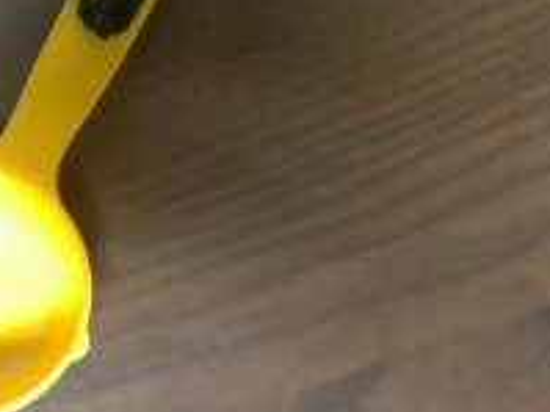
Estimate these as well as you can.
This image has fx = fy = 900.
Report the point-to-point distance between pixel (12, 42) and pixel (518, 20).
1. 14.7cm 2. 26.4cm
1

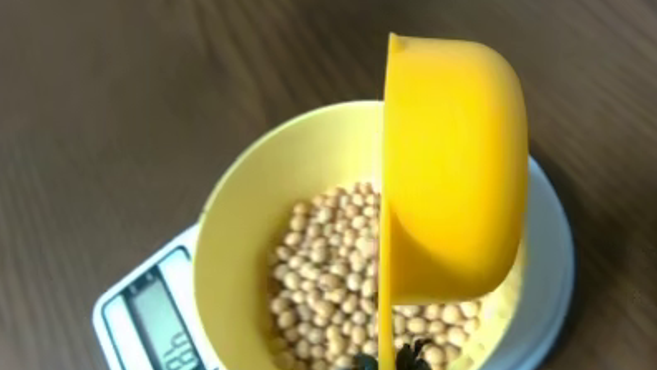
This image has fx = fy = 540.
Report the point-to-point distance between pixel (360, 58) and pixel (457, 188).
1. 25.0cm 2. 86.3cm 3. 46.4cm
1

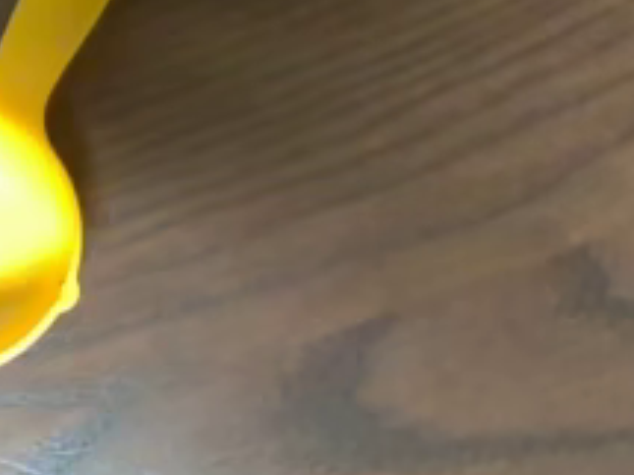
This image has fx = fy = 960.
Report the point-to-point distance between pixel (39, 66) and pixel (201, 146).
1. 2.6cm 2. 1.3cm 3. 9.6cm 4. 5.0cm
4

